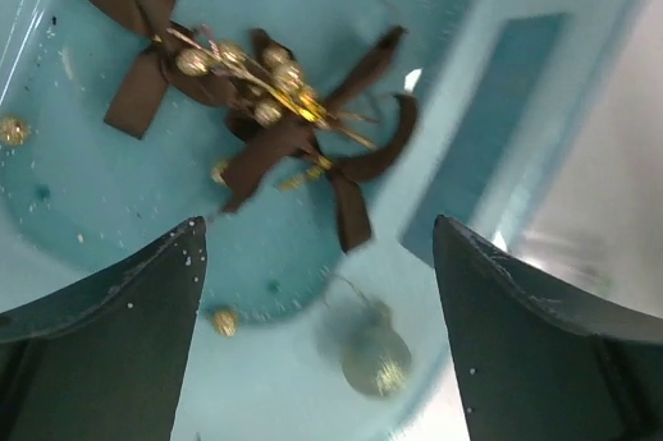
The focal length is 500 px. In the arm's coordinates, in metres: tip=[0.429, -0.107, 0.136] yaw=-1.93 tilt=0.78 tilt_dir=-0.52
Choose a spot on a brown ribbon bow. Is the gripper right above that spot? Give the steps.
Brown ribbon bow: pixel (140, 0)
Going straight down, the gripper lands at: (289, 178)
Gap right in the image ≈ -0.064 m
Gap up in the image ≈ 0.083 m
Image right, in the arm's axes = (cos(yaw), sin(yaw)) = (cos(-1.93), sin(-1.93)) = (-0.352, -0.936)
Image up, in the arm's axes = (-sin(yaw), cos(yaw)) = (0.936, -0.352)
Move = gap right · image right + gap up · image up = -0.064 · (-0.352, -0.936) + 0.083 · (0.936, -0.352) = (0.100, 0.031) m
New position = tip + move = (0.429, -0.107) + (0.100, 0.031) = (0.529, -0.076) m
Distance to move = √(0.100² + 0.031²) = 0.105 m
Lined up (within 0.02 m)? 0.105 ≥ 0.02, so no
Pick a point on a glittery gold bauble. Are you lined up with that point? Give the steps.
Glittery gold bauble: pixel (12, 131)
Going straight down, the gripper lands at: (289, 178)
Gap right in the image ≈ -0.130 m
Gap up in the image ≈ 0.028 m
Image right, in the arm's axes = (cos(yaw), sin(yaw)) = (cos(-1.93), sin(-1.93)) = (-0.352, -0.936)
Image up, in the arm's axes = (-sin(yaw), cos(yaw)) = (0.936, -0.352)
Move = gap right · image right + gap up · image up = -0.130 · (-0.352, -0.936) + 0.028 · (0.936, -0.352) = (0.072, 0.112) m
New position = tip + move = (0.429, -0.107) + (0.072, 0.112) = (0.501, 0.005) m
Distance to move = √(0.072² + 0.112²) = 0.133 m
Lined up (within 0.02 m)? 0.133 ≥ 0.02, so no
